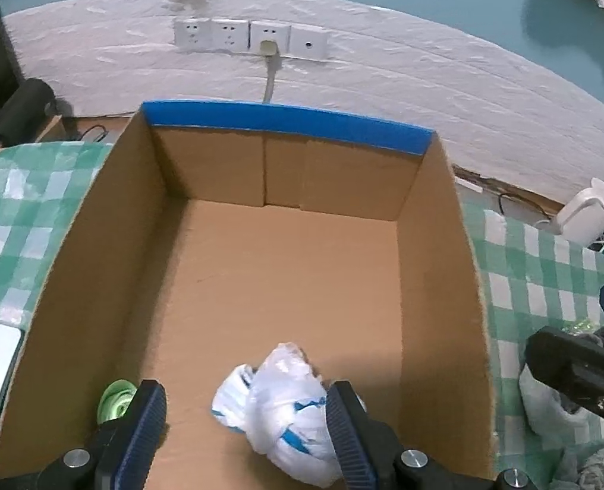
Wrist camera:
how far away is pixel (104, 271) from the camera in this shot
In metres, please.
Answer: 0.217 metres
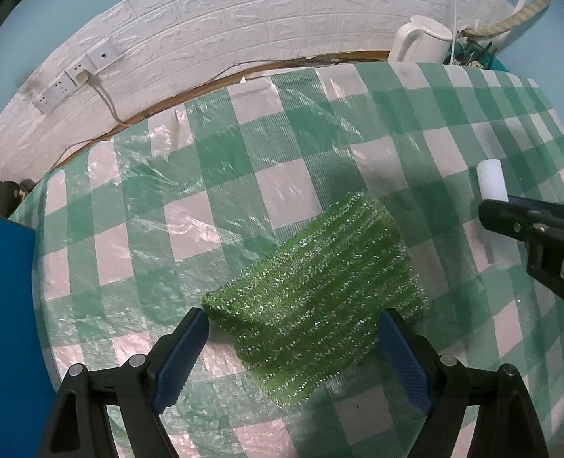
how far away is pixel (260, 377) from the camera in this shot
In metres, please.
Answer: 0.107 metres
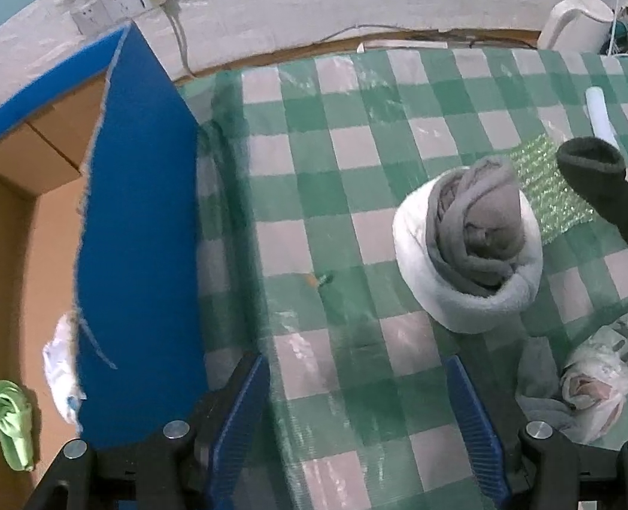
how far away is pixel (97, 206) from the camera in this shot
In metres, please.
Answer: 0.127 metres
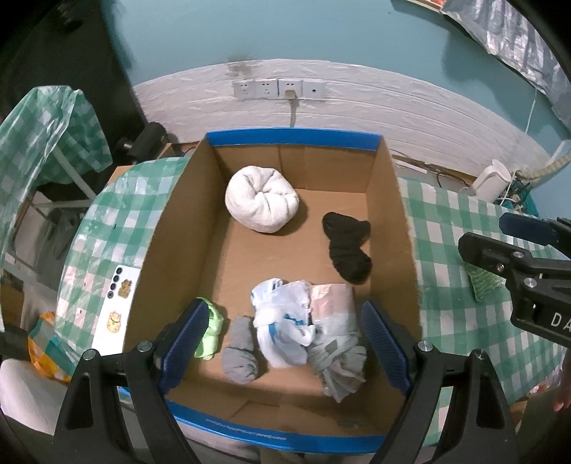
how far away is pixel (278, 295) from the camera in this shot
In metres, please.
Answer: 0.225 metres
